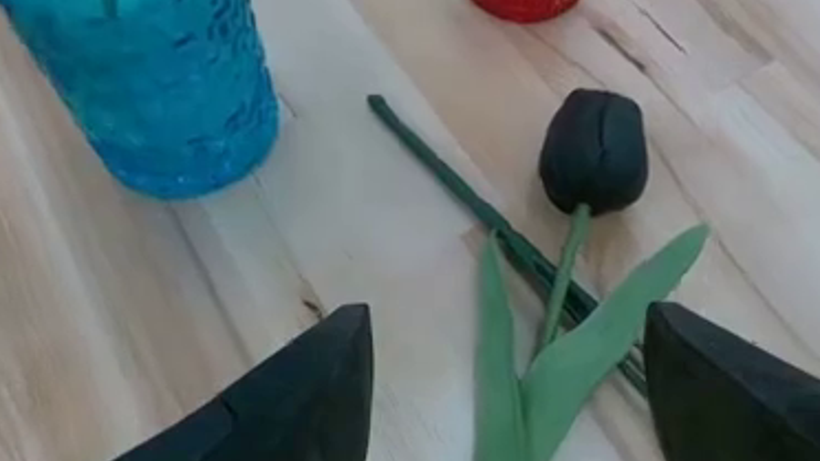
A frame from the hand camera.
The separation between the fingertips and the blue vase measures five inches.
The black-bud flower has a depth from the camera of nine inches.
With respect to the fingers, the black-bud flower is located on the right.
